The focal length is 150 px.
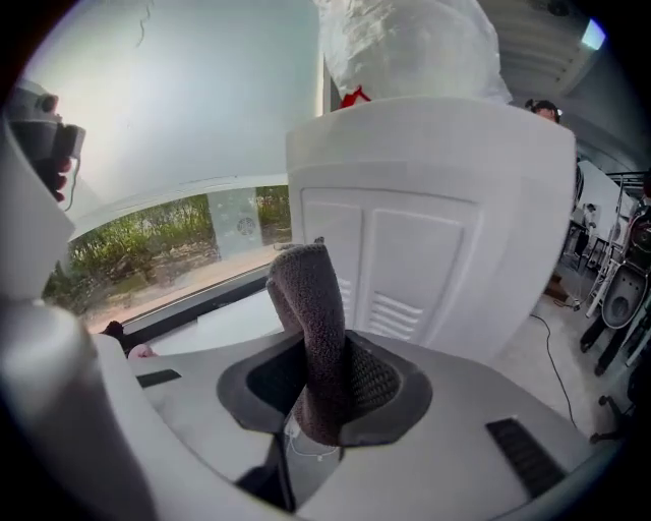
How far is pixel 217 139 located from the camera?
374 millimetres

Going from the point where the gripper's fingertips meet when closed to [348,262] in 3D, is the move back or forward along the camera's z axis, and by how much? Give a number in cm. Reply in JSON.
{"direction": "forward", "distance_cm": 6.1}

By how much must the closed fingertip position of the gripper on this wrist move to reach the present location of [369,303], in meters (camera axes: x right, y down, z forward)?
(0.056, 0.002, 0.061)

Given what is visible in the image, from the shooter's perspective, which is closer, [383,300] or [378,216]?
[378,216]

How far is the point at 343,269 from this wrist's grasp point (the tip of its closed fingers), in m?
0.082

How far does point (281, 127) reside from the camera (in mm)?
520

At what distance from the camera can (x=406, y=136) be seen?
90 mm

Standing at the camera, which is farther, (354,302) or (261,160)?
(261,160)

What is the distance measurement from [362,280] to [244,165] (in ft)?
1.903

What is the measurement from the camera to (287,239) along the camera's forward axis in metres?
0.811

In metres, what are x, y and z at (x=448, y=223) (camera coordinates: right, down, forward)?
(0.089, -0.024, 0.094)

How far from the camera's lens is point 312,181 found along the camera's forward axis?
0.519ft

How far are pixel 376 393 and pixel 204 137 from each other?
0.673 metres

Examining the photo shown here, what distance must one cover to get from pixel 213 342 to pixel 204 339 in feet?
0.109

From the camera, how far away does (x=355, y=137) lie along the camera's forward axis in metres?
0.113

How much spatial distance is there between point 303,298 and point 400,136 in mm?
135

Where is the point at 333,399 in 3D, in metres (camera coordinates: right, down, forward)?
(0.005, 0.101, 0.086)

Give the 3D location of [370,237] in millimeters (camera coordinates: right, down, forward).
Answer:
(41, -17, 140)

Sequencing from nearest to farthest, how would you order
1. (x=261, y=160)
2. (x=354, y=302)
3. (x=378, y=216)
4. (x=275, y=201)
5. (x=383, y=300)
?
(x=378, y=216) → (x=383, y=300) → (x=354, y=302) → (x=261, y=160) → (x=275, y=201)

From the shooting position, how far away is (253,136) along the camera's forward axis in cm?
45.9

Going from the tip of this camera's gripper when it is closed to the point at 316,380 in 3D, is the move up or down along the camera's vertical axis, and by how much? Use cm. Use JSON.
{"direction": "down", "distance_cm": 3.1}

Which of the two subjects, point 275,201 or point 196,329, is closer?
point 196,329

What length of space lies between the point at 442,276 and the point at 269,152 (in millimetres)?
678

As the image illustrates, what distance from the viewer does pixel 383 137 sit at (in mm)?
100

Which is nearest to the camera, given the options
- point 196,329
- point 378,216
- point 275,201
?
point 378,216

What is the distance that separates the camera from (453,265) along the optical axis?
101 millimetres
